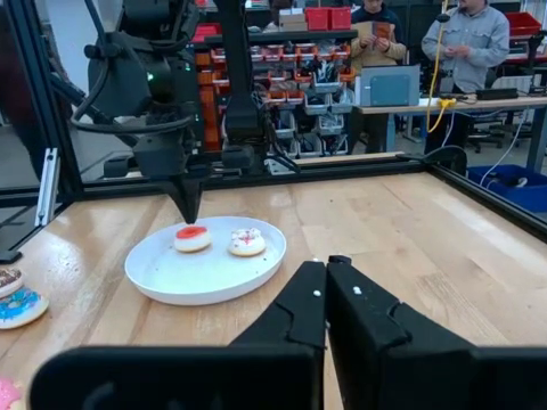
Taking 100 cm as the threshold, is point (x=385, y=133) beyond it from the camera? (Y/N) Y
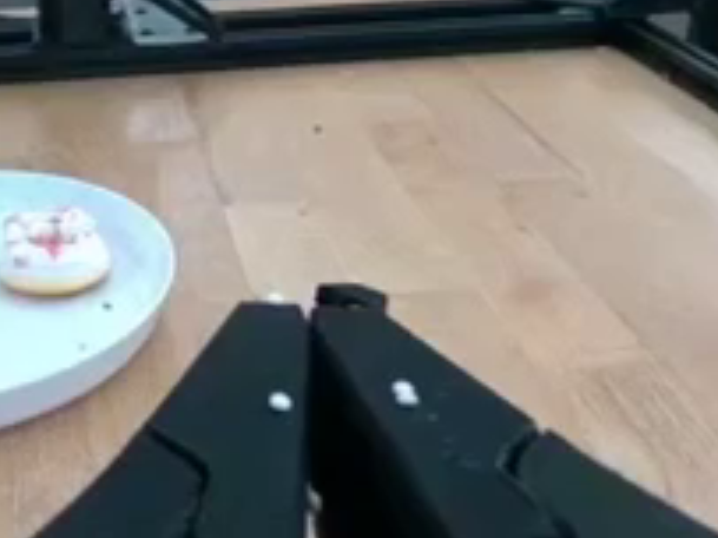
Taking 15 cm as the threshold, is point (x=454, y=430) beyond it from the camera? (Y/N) N
